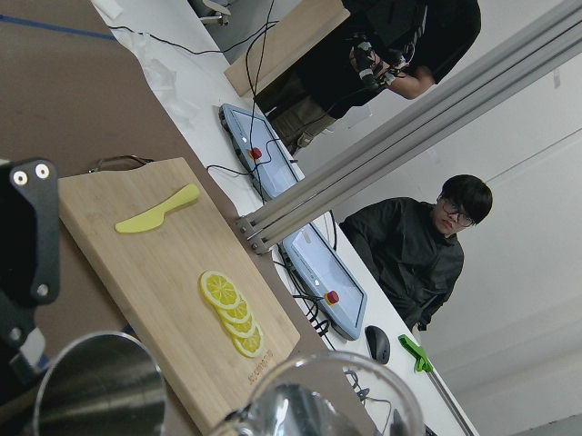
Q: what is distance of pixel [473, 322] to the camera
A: 258.8 centimeters
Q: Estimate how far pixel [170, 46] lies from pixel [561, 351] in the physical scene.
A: 235.9 centimeters
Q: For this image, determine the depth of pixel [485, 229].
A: 242.8 centimeters
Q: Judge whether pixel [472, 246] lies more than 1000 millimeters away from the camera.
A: yes
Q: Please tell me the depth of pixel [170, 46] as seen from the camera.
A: 108.1 centimeters
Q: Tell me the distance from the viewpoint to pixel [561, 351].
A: 220.3 centimeters
